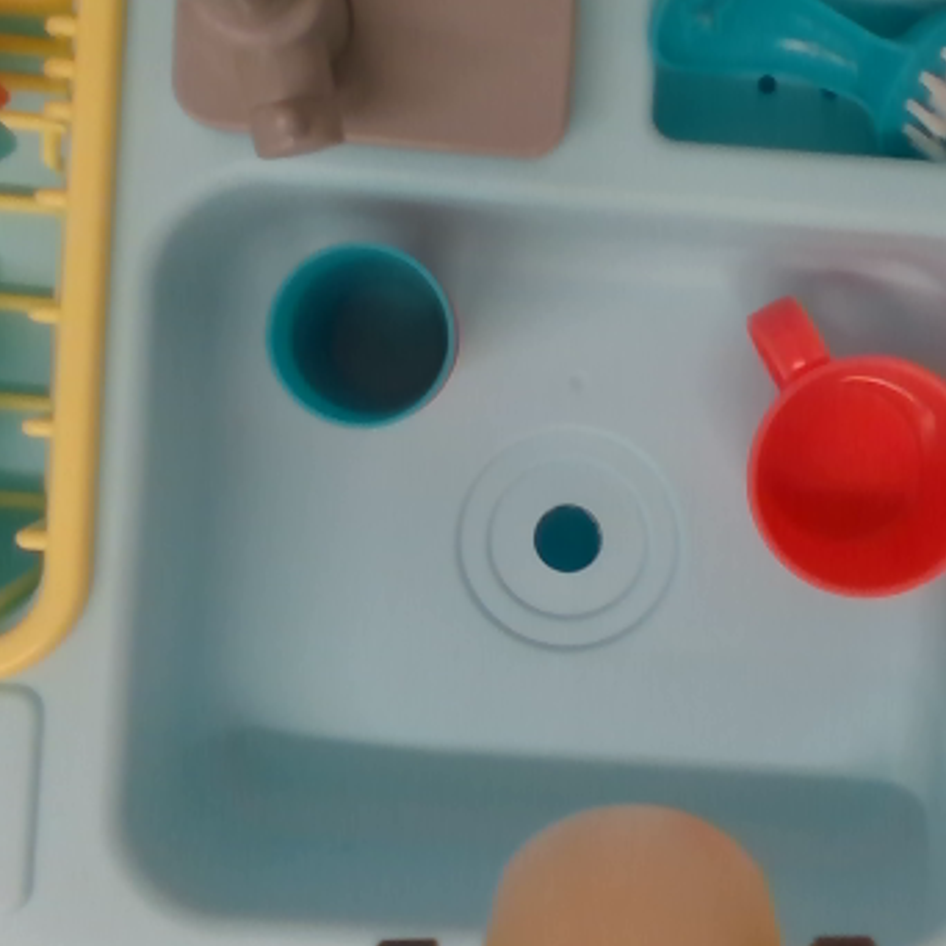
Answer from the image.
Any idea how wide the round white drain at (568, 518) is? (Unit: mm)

About 58 millimeters

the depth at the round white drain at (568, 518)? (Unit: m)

About 0.451 meters

